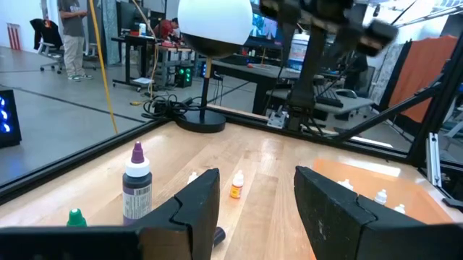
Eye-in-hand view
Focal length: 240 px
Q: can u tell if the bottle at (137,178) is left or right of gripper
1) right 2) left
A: 2
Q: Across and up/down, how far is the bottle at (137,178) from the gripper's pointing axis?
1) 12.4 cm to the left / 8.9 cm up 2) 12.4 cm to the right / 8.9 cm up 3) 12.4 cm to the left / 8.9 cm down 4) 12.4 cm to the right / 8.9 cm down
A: 3
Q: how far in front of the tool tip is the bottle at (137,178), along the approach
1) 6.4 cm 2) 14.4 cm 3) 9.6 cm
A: 2
